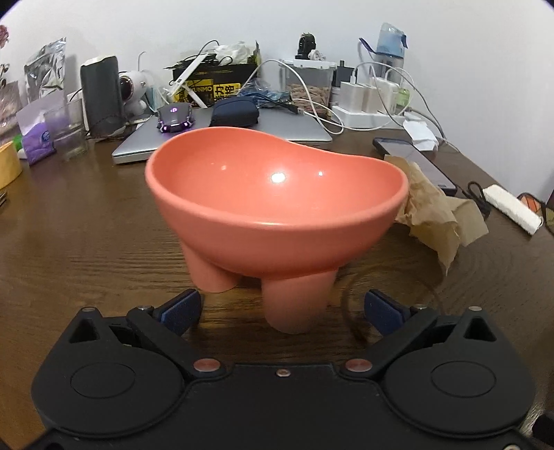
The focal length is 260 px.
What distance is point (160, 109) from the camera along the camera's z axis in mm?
363

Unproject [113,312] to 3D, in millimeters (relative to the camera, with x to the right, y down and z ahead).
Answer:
(-114, 55, 140)

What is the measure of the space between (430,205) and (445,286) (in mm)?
64

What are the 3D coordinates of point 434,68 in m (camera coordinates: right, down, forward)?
(0.439, -0.472, 0.547)

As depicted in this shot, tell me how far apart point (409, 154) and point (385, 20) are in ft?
1.541

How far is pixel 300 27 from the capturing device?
50.2 centimetres

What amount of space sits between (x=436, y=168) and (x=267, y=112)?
31.4 centimetres

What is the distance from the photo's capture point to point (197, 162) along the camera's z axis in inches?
6.17

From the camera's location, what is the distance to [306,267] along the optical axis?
0.320 ft

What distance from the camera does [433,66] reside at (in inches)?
21.39

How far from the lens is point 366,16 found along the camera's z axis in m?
0.473

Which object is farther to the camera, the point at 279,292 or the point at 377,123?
the point at 377,123

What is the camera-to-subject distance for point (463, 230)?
0.632 ft

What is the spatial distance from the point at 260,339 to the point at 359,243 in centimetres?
8.1

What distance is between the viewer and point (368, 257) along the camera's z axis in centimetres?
19.1

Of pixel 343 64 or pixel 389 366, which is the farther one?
pixel 343 64

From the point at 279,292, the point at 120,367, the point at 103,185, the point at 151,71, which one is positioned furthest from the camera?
the point at 151,71

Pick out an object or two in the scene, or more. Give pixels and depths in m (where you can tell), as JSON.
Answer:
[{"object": "crumpled brown paper", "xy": [436, 215], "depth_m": 0.159}, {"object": "laptop", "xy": [288, 125], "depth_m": 0.389}, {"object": "brown wooden table", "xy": [87, 235], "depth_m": 0.194}, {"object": "coral-pink bowl", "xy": [277, 208]}]
